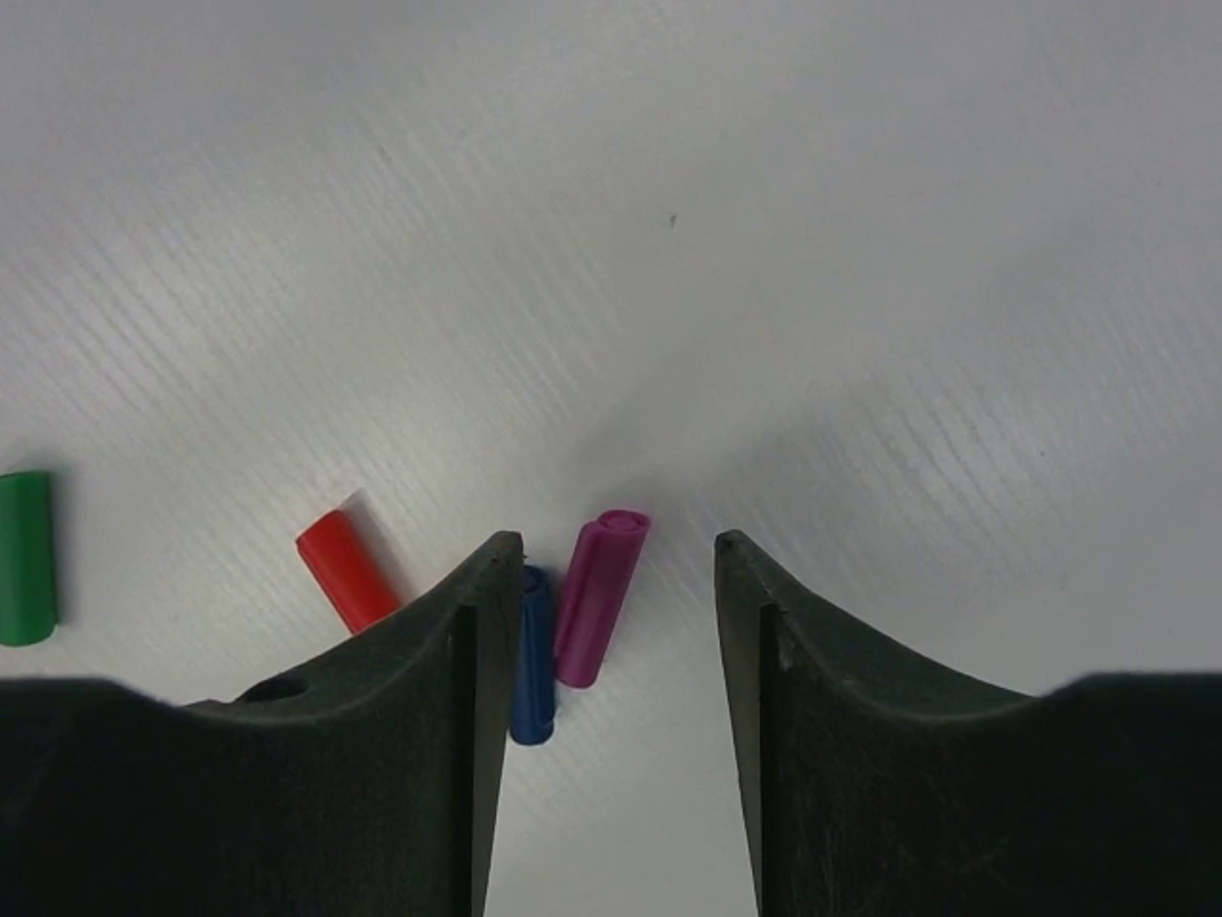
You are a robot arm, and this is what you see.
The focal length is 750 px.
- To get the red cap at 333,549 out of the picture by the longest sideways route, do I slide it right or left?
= right
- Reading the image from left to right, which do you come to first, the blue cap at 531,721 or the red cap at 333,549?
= the red cap
